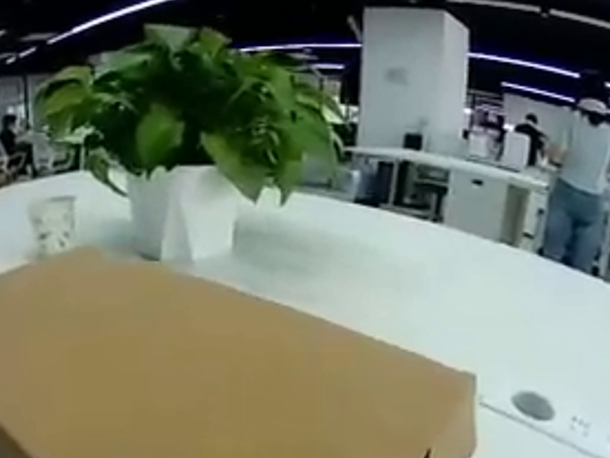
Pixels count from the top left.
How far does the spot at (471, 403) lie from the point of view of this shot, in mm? 173 millimeters
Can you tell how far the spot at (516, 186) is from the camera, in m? 2.969 meters
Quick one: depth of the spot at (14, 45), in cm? 537.7 centimeters
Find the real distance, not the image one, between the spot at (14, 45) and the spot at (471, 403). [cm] 716.0 centimeters
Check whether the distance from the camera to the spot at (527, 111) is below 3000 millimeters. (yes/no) no
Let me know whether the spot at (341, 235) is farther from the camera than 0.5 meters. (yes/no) yes
